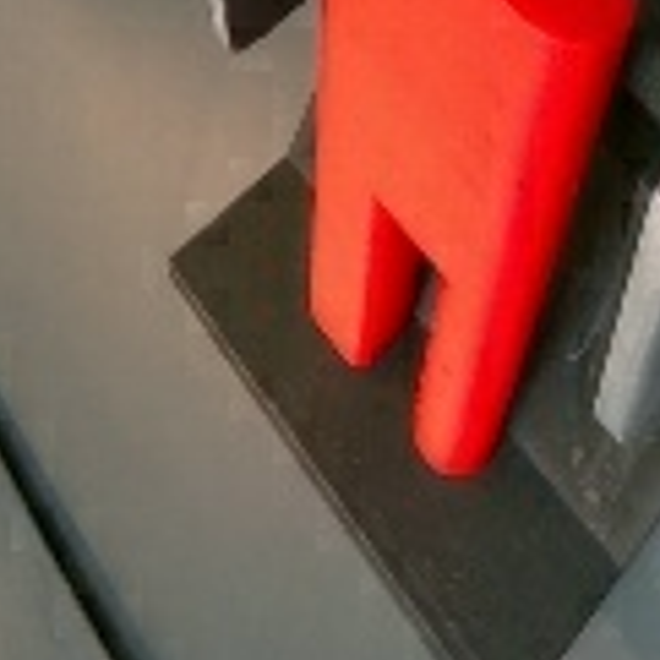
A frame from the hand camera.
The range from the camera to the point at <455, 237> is 15.0 cm.
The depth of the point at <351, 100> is 15.9 cm.
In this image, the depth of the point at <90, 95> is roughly 29.0 cm.
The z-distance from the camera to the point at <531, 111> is 12.3 cm.
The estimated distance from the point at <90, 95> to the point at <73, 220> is 3.3 cm.
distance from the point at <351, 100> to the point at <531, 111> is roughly 4.5 cm
